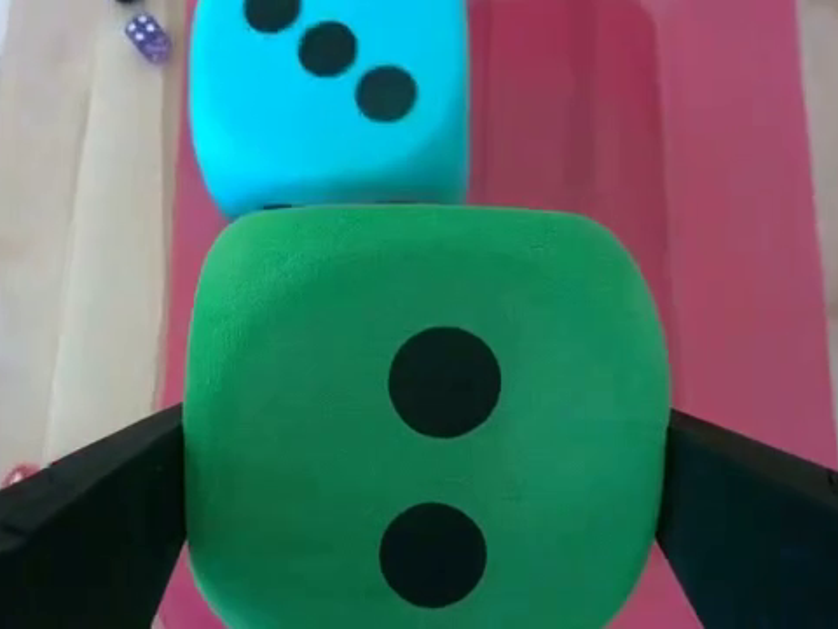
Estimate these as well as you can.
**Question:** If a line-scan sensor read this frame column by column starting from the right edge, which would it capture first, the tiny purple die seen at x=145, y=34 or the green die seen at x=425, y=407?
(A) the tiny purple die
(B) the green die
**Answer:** (B)

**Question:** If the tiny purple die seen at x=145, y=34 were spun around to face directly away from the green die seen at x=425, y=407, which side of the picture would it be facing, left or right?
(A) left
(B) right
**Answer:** (A)

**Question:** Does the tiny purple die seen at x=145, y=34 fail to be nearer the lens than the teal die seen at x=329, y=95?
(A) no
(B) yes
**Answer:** (B)

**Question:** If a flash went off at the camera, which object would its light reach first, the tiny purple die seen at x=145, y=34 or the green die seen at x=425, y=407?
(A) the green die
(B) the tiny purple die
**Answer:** (A)

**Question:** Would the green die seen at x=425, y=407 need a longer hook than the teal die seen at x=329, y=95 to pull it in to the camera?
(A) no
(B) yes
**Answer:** (A)

